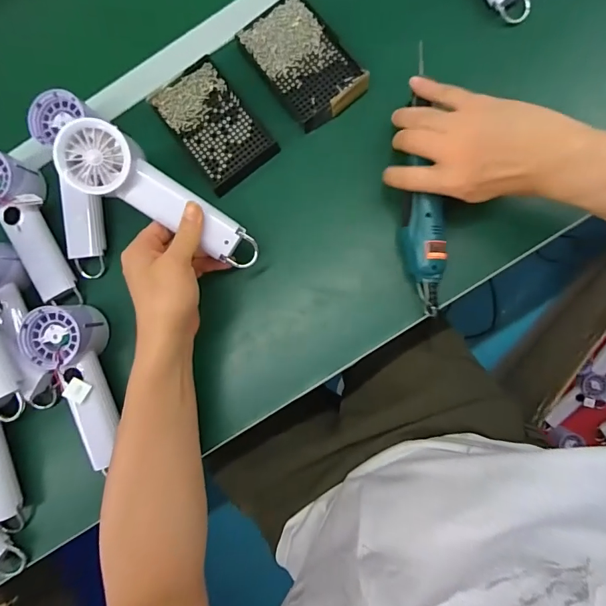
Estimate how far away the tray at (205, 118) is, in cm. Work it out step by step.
Opposite edges: (179, 76), (251, 174)
True size ~ 13.7 cm
Size in pixels = sqrt((251 - 179)**2 + (174 - 76)**2) = 122 px
Focal length ~ 410 px
Depth = focal length * true size / size in pixels = 410 * 13.7 / 122 = 46.0 cm
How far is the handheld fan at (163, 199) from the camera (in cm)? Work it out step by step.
Opposite edges: (53, 144), (258, 246)
True size ~ 21.5 cm
Size in pixels = sqrt((258 - 53)**2 + (246 - 144)**2) = 229 px
Depth = focal length * true size / size in pixels = 410 * 21.5 / 229 = 38.5 cm
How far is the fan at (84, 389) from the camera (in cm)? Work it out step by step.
Opposite edges: (23, 317), (110, 458)
True size ~ 17.8 cm
Size in pixels = sqrt((110 - 23)**2 + (458 - 317)**2) = 166 px
Depth = focal length * true size / size in pixels = 410 * 17.8 / 166 = 44.0 cm
